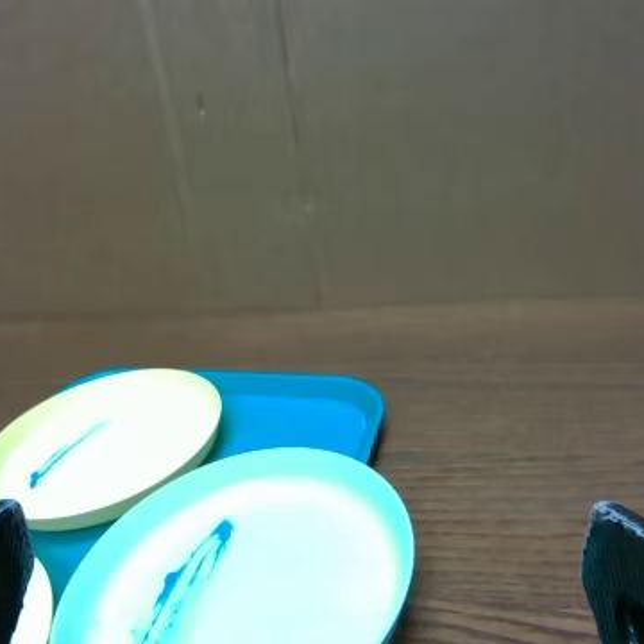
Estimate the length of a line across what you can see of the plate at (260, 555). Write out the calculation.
True size: about 17.4 cm
Opposite edges: (95, 545), (412, 545)
Apparent size = 412 - 95 = 317 px
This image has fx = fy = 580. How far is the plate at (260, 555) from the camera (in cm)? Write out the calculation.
Distance from the camera = focal length * true size / apparent size = 580 * 17.4 / 317 = 31.8 cm
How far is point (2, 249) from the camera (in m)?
0.738
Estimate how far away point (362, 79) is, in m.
0.545
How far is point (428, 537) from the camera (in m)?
0.327
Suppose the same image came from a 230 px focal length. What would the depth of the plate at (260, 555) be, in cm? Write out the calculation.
Distance from the camera = focal length * true size / apparent size = 230 * 17.4 / 317 = 12.6 cm
